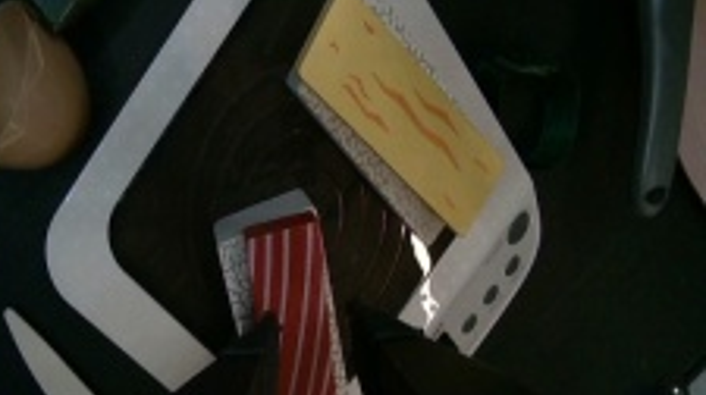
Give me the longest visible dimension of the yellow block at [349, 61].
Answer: 7.8 centimeters
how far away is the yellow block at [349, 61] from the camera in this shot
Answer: 15.7 centimeters
